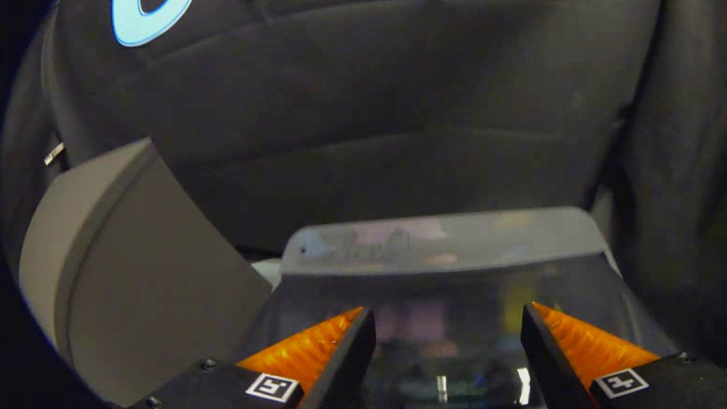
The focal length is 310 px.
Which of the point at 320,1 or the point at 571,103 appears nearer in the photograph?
the point at 320,1

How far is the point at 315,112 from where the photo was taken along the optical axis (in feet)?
2.004

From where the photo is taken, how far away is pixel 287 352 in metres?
0.112

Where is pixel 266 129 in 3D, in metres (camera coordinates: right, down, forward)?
(-0.222, -0.182, 0.647)

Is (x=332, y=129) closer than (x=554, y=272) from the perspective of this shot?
No

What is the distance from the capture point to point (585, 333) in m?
0.095

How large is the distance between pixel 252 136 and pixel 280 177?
138 millimetres

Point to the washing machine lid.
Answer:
[447, 288]

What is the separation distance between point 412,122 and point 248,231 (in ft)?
2.032

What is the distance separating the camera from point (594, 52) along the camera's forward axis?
0.426 m

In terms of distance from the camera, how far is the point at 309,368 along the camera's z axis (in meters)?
0.100

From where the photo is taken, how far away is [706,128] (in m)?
0.308

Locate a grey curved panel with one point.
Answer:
(141, 269)

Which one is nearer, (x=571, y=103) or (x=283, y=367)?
(x=283, y=367)

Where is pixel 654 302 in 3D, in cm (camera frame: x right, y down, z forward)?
(65.7, 29.4, 45.2)

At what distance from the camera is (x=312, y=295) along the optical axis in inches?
13.27

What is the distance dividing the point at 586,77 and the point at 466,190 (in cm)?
43.0

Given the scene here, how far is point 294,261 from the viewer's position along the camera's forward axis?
0.379 m

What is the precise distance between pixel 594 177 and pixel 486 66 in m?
0.489
